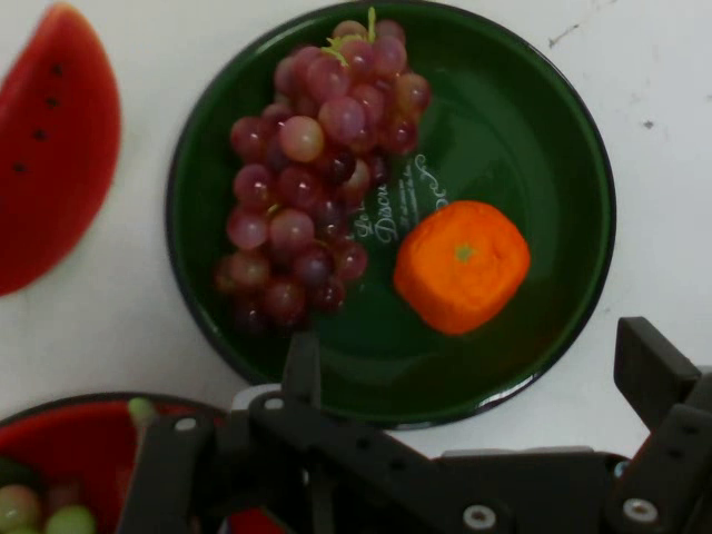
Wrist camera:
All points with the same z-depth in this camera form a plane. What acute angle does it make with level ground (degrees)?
14
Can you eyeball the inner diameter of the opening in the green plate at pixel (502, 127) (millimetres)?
209
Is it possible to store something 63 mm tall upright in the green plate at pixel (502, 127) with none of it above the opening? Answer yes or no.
No.
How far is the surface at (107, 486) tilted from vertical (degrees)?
73
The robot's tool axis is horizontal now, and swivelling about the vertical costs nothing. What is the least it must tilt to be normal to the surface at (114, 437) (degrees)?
48
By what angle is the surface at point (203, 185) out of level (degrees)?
56
